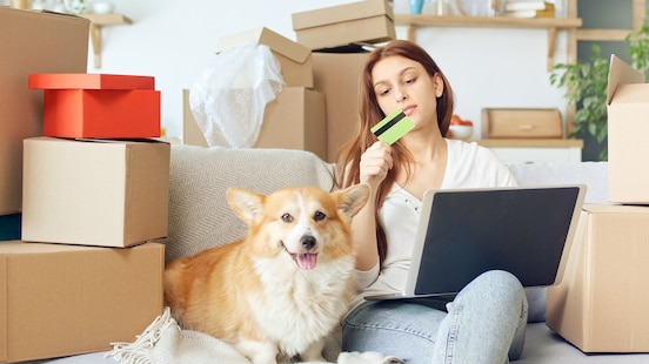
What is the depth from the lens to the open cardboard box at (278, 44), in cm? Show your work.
Opposite edges: (219, 39), (313, 84)
Actual size across the view: about 39.9 cm
Size in pixels = sqrt((313 - 219)^2 + (84 - 39)^2) = 104 px
Focal length: about 800 px
Depth = focal length * actual size / size in pixels = 800 * 39.9 / 104 = 306.9 cm
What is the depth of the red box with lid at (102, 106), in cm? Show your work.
Opposite edges: (28, 85), (155, 85)
Actual size across the view: about 27.3 cm
Size in pixels = 155 - 28 = 127 px
Depth = focal length * actual size / size in pixels = 800 * 27.3 / 127 = 172.0 cm
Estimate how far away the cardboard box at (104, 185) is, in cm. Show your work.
Opposite edges: (21, 192), (169, 192)
Actual size across the view: about 30.7 cm
Size in pixels = 169 - 21 = 148 px
Depth = focal length * actual size / size in pixels = 800 * 30.7 / 148 = 165.9 cm
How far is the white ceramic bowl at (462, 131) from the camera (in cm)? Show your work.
Opposite edges: (449, 129), (473, 130)
Actual size across the view: about 14.1 cm
Size in pixels = sqrt((473 - 449)^2 + (130 - 129)^2) = 24 px
Depth = focal length * actual size / size in pixels = 800 * 14.1 / 24 = 470.0 cm
